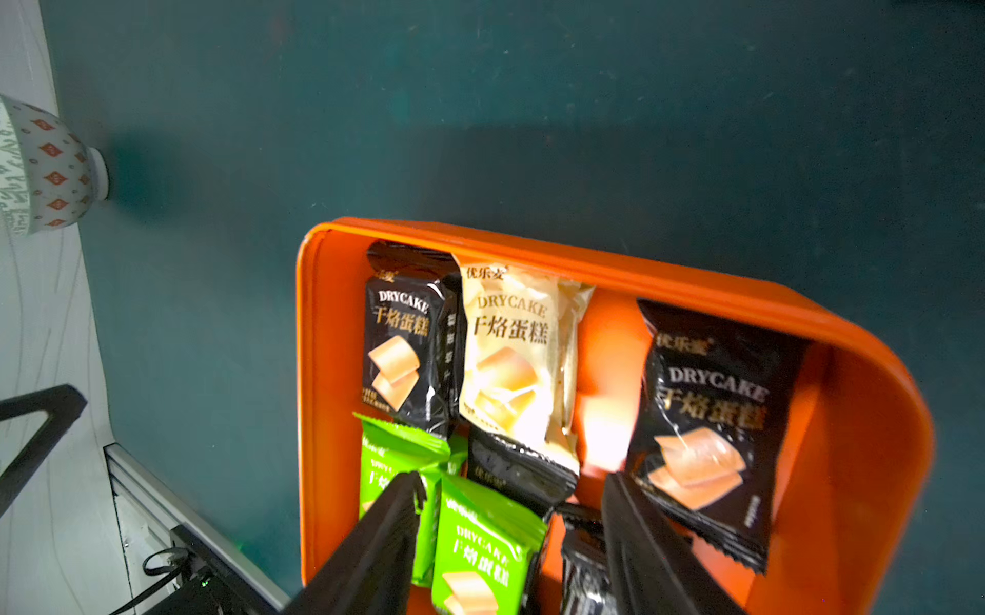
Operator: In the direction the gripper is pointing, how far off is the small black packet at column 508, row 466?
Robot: 4.5 centimetres
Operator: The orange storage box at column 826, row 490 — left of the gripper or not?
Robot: no
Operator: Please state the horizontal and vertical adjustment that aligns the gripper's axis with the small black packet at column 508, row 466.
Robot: 0.4 centimetres right / 4.2 centimetres down
